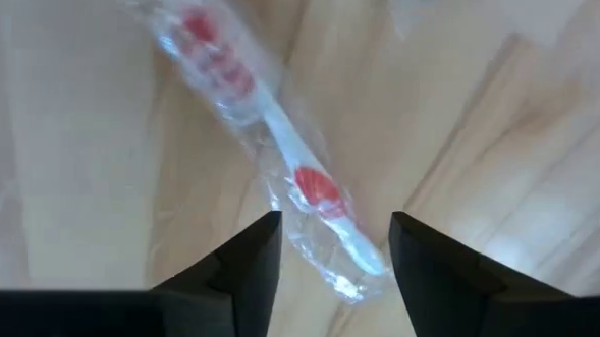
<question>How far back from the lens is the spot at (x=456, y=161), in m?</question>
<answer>About 0.152 m.</answer>
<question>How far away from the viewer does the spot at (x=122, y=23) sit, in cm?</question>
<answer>About 9.5 cm.</answer>
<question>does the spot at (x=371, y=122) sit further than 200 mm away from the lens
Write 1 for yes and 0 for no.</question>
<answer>0</answer>
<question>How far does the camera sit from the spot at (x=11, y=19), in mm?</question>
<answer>About 90 mm.</answer>
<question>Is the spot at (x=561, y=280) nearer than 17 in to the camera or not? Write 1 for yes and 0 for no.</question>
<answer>1</answer>
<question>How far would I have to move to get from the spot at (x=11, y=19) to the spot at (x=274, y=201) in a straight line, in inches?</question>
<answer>About 4.0 in.</answer>
